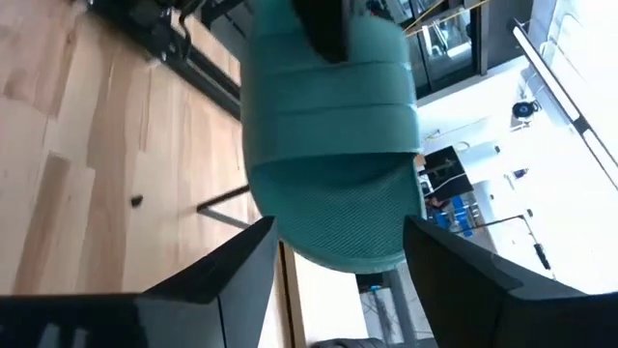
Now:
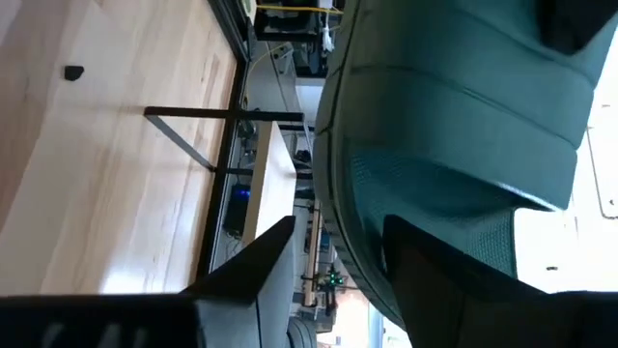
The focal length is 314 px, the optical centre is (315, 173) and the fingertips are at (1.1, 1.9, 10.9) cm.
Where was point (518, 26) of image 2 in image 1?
[309, 61]
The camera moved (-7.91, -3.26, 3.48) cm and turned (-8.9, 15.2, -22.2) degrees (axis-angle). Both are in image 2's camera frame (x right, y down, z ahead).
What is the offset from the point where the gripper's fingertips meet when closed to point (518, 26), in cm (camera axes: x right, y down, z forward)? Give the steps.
Match in image 1: (309, 61)
Lens distortion: small
Corrected for the turn = (309, 61) rotated by (8.9, -15.2, 22.2) degrees = (280, -10)
Shift in x = 280 − 518 = -238 px
Pixels from centre = 280 − 315 = -35 px
Depth = (focal length × move right − pixels from centre × move ahead) / shift = (314 × (-7.91) − (-35) × 3.48) / (-238) = (-2483.74 − (-121.8)) / (-238) = -2361.94 / (-238) = 9.9 cm
Right of the camera = (x − centre x) × depth / focal length = (518 − 315) × 9.9 / 314 = 6.4 cm
Down from the camera = (y − centre y) × depth / focal length = (26 − 173) × 9.9 / 314 = -4.6 cm
Offset = (right, down, depth) − fingertips = (6.4, -4.6, 9.9) − (1.1, 1.9, 10.9) = (5.3, -6.5, -1.0) cm
Would closing now pinch that exact spot? no
